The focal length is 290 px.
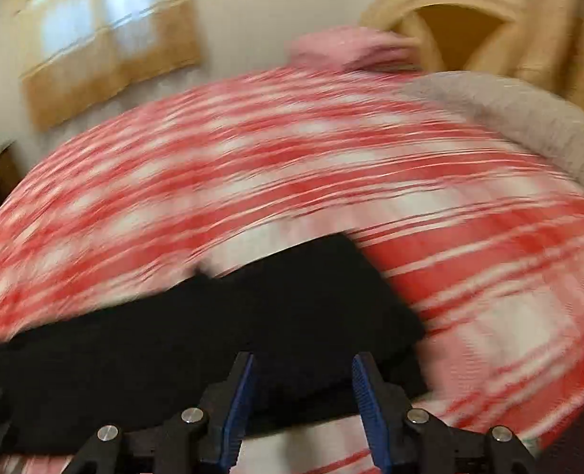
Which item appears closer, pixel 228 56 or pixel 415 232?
pixel 415 232

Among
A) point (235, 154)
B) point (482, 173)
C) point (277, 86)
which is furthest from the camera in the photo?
point (277, 86)

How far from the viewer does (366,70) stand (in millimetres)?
993

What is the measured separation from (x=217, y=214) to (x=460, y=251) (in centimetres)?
26.6

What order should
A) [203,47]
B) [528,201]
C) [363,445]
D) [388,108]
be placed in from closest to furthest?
1. [363,445]
2. [528,201]
3. [388,108]
4. [203,47]

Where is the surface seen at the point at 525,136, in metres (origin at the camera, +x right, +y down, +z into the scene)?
(0.453, -0.224, 0.417)

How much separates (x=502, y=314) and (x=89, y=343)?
0.34 meters

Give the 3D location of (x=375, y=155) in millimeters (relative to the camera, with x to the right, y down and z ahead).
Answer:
(124, -127, 423)

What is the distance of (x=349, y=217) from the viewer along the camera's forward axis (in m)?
0.28

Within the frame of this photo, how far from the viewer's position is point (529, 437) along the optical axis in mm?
97

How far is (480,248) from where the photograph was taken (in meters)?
0.20

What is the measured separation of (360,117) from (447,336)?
535 millimetres

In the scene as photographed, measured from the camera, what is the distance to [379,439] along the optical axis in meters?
0.06

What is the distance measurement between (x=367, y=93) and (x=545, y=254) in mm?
682

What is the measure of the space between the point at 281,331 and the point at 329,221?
134 millimetres

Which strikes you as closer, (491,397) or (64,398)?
(491,397)

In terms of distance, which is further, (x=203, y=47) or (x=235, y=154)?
(x=203, y=47)

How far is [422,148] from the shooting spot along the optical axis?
1.418ft

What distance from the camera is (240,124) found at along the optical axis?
24.50 inches

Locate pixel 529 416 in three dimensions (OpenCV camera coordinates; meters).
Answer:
(0.143, 0.100, 0.105)

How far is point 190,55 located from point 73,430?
2.33 meters

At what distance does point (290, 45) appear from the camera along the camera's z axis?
129.3 centimetres

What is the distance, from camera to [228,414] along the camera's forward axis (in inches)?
2.95
